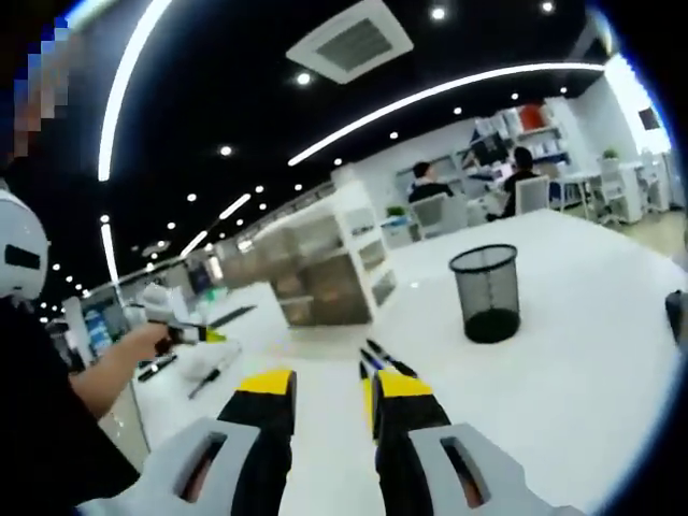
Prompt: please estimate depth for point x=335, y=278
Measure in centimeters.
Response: About 39.8 cm

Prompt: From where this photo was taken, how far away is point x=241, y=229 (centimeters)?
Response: About 550.6 cm

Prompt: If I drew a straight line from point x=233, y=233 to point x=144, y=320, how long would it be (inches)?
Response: About 227.2 in

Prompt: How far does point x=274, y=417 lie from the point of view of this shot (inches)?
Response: About 2.6 in

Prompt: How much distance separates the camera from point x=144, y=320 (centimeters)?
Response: About 32.3 cm

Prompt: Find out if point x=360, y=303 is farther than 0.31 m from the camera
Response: Yes

